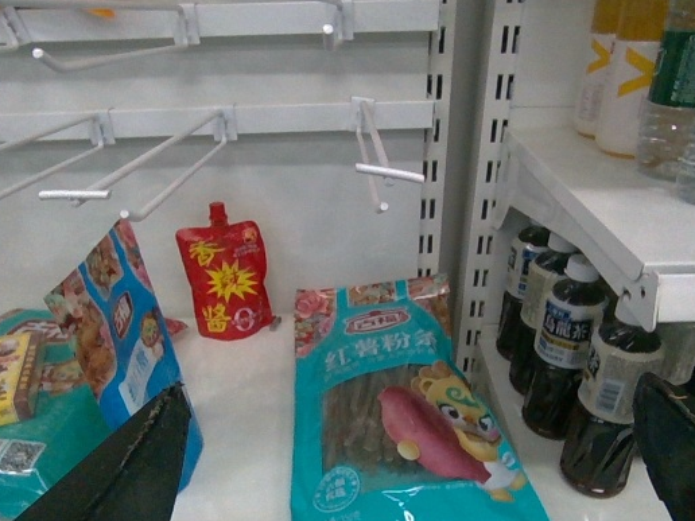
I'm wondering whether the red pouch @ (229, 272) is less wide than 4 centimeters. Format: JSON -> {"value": false}
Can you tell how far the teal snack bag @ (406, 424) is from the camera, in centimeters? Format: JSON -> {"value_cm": 47.8}
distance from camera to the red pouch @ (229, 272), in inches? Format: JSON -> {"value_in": 25.3}
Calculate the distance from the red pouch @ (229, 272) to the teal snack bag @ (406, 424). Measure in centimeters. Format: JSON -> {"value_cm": 29.0}
